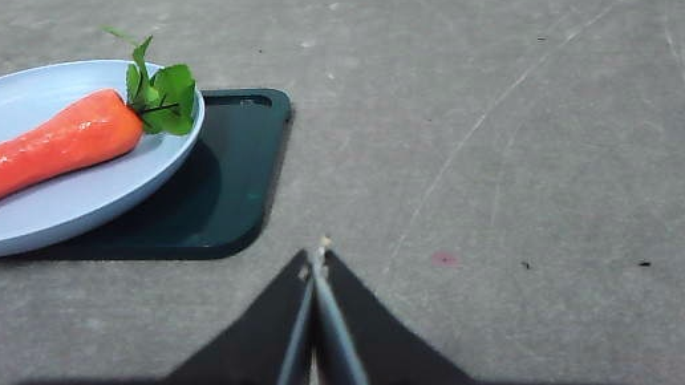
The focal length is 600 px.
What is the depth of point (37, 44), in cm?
55.8
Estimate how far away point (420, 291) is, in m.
0.275
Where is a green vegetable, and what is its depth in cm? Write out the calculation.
Location: (161, 97)
Edge pixels: (127, 86), (187, 66)
Size in the image = √((187 - 127)² + (86 - 66)²) = 63 px
Physical size ≈ 4.0 cm
Depth = focal length · physical size / size in the image = 600 · 4.0 / 63 = 38.1 cm
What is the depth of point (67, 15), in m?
0.616
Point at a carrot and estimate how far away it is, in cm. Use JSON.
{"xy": [98, 128], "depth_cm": 34.7}
